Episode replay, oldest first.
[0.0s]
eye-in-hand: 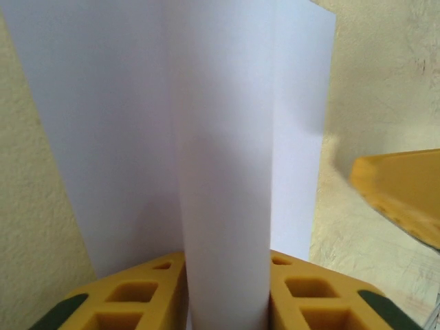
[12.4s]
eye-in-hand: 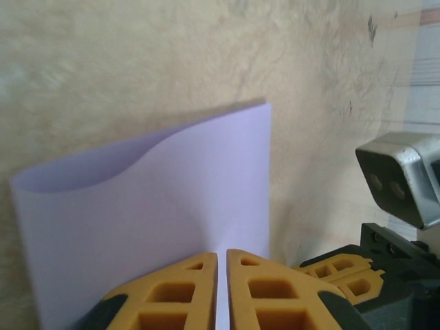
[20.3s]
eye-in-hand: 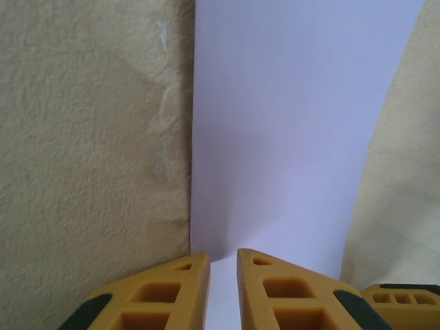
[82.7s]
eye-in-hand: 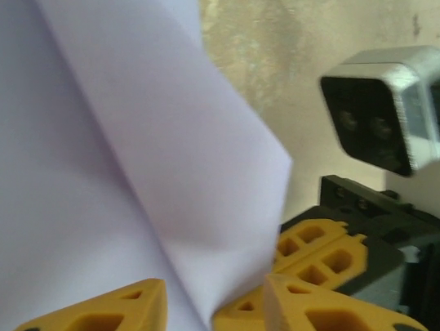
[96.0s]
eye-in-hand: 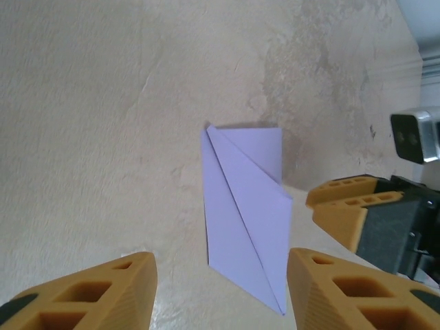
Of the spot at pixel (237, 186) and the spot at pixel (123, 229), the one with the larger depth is the spot at pixel (237, 186).
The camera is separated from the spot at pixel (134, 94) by 6.2 in.
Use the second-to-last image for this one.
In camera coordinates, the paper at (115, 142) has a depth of 4.3 in.
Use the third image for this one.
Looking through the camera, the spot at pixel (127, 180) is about 2.6 in away.
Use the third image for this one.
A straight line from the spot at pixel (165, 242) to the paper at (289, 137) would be 2.2 in long.
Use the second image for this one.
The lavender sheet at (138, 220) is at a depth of 2.8 in.
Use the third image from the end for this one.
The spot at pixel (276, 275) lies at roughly 2.8 in from the camera.
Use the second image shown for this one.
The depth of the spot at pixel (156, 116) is 2.8 in.
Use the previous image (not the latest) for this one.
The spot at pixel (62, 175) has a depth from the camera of 3.9 in.
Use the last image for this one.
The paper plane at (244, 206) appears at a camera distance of 9.1 in.
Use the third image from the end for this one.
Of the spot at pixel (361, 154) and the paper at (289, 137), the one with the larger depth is the spot at pixel (361, 154).
